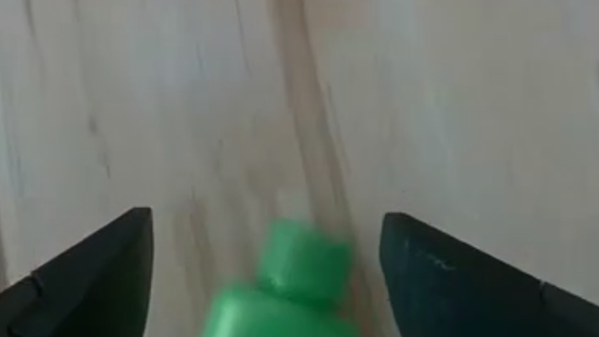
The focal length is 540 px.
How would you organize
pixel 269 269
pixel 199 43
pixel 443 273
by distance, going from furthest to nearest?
pixel 199 43 → pixel 269 269 → pixel 443 273

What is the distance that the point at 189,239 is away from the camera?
0.153m

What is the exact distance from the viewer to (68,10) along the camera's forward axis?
0.504ft

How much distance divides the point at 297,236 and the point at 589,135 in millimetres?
99

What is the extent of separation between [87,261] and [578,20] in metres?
0.167

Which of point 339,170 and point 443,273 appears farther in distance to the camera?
point 339,170

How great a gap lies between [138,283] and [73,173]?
0.238 ft

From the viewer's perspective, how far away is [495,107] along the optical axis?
17.2 centimetres

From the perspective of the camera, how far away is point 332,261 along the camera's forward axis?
5.45 inches

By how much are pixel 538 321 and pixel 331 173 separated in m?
0.097

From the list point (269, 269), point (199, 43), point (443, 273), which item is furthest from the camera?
point (199, 43)

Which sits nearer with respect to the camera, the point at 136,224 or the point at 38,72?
the point at 136,224

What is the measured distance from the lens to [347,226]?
16.1 centimetres

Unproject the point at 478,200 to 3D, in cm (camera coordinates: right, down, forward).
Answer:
(5.2, 0.9, 16.8)

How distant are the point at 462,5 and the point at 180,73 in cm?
9.0

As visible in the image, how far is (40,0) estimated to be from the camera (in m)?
0.152

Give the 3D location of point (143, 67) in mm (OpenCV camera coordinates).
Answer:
(-47, -30, 156)

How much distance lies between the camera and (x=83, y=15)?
0.154 m

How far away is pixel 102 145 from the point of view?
15.1cm

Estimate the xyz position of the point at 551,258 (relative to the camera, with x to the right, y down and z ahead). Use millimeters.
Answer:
(72, 26, 170)

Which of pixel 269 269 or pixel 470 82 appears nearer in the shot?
pixel 269 269

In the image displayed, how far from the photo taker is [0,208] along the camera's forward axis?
14.4cm

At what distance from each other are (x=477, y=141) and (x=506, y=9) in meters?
0.044
